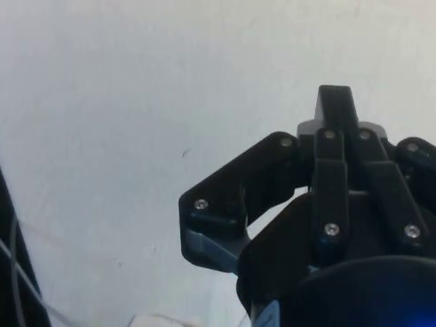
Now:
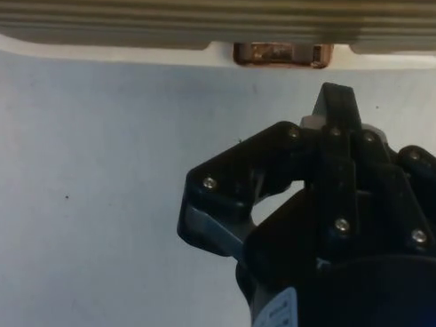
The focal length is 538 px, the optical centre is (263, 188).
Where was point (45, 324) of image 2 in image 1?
[99, 80]
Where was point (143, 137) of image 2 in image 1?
out of view
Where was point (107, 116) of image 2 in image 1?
out of view
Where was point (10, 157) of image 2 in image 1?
out of view
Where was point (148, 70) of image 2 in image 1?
out of view
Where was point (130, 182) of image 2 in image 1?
out of view
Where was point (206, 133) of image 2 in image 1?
out of view
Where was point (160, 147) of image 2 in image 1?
out of view
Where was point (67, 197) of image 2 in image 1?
out of view
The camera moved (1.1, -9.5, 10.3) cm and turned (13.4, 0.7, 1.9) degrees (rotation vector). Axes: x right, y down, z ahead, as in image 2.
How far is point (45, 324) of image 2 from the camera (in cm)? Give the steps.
Same point in image 1: (99, 80)
Lens distortion: small
With the camera's turn undone = (99, 80) rotated by (-13.4, -0.7, -1.9) degrees = (93, 213)
Shift in y = 213 - 324 = -111 px
Pixels from centre = 213 - 188 = 25 px
Depth = (focal length * move down - pixels from centre * move ahead) / shift = (538 * (-9.5) - 25 * 10.3) / (-111) = (-5111 - 257.5) / (-111) = -5368.5 / (-111) = 48.4 cm
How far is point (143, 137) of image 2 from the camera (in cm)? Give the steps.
Same point in image 1: out of view, so can't triangulate
Depth ~ 41.5 cm
